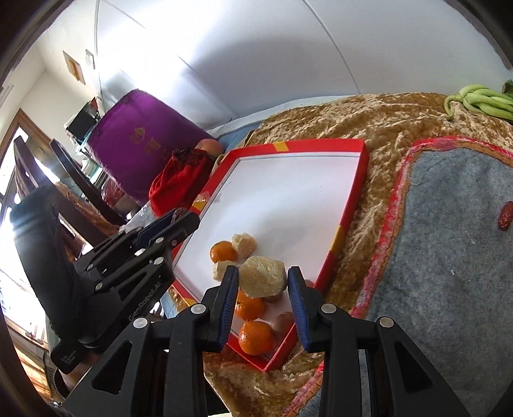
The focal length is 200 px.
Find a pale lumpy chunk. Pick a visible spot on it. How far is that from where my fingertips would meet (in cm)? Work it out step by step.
Where the fingertips would meet: at (263, 274), depth ≈ 12.9 cm
Pale lumpy chunk: at (262, 276), depth ≈ 11.7 cm
Forward = object depth - fingertip depth = 11.7 - 12.9 = -1.2 cm
Right of the fingertips ≈ -0.1 cm
Down from the fingertips ≈ -0.2 cm
Straight-line distance = √(forward² + right² + down²) = √((-1.2)² + (-0.1)² + (-0.2)²) = 1.2 cm
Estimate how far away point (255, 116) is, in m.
0.456
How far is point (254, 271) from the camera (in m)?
0.119
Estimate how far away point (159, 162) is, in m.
0.443
